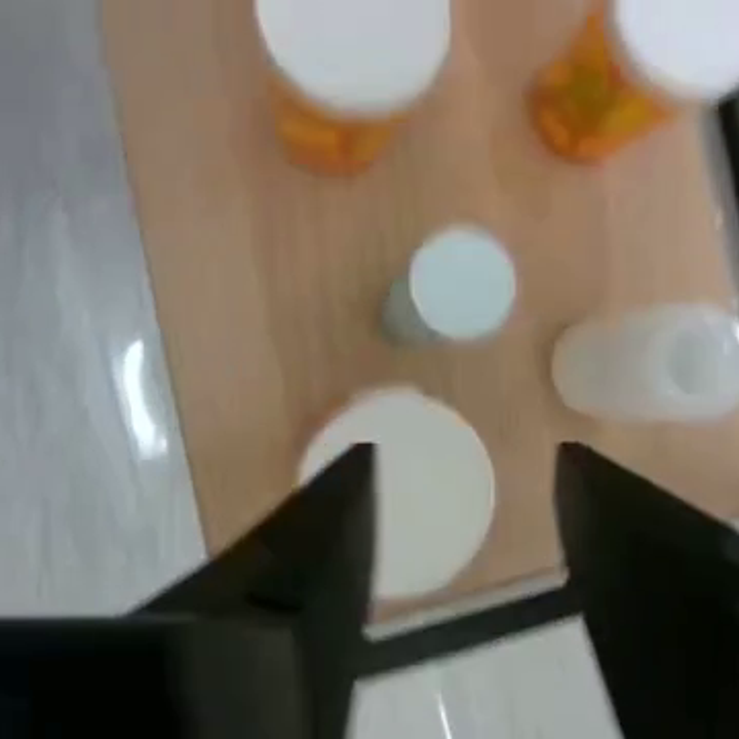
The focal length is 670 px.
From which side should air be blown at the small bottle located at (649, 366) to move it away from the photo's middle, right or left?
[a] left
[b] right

a

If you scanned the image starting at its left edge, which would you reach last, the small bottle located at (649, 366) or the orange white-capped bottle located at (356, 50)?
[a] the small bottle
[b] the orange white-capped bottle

a

